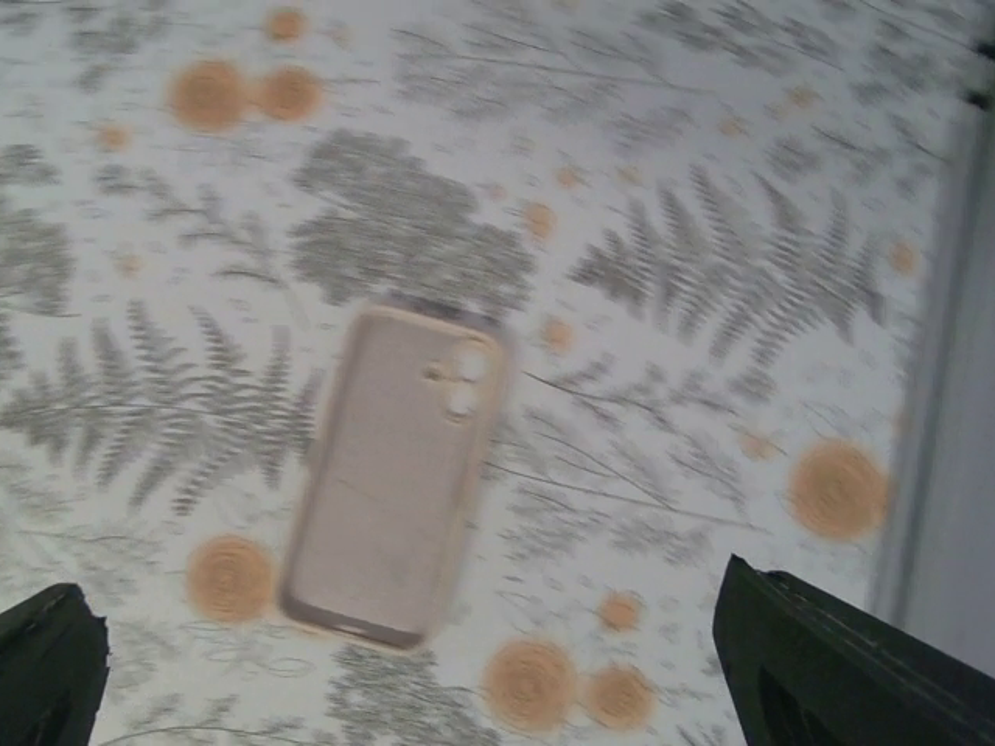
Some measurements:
Q: How wide is the phone seen at column 408, row 420 where the fingers would close on it in cm?
A: 7.9 cm
Q: The phone seen at column 408, row 420 length in cm?
A: 16.2 cm
Q: the depth at the phone seen at column 408, row 420 in cm?
A: 31.8 cm
